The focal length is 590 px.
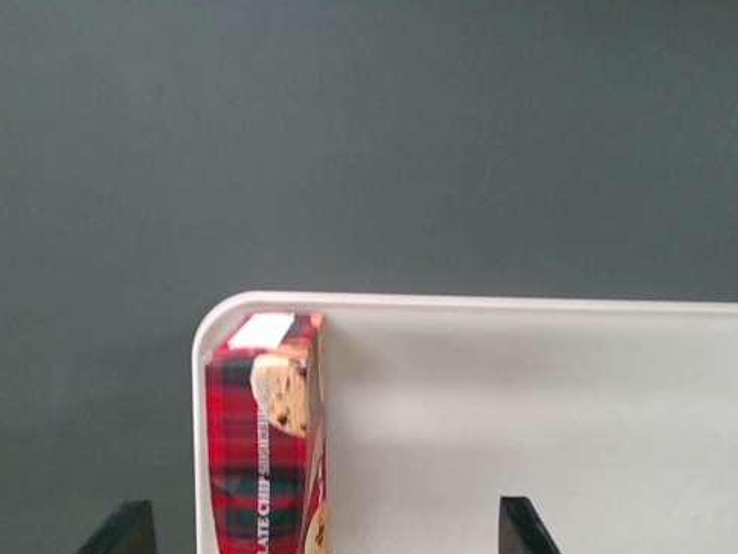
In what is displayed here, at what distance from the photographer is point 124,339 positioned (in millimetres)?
288

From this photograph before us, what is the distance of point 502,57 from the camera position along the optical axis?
0.284 m

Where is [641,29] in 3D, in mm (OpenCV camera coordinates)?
(129, -116, 286)

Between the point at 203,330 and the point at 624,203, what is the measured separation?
216 mm

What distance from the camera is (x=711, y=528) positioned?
31.6 cm

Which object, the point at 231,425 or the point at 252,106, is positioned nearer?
the point at 231,425

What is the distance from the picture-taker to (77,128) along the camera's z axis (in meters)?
0.277

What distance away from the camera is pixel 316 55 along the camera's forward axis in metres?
0.280

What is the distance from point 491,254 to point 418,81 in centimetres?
8.9

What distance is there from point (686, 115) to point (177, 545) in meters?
0.336

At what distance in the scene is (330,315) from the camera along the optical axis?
11.44 inches

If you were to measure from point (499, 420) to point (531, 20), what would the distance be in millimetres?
194

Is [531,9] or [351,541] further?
[351,541]

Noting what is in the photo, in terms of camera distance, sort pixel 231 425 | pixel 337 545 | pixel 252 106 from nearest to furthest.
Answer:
pixel 231 425
pixel 252 106
pixel 337 545

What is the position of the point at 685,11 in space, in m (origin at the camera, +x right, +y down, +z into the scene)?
(0.149, -0.125, 0.286)

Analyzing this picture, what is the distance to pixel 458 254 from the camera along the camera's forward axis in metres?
0.293

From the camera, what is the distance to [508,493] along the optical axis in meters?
0.305
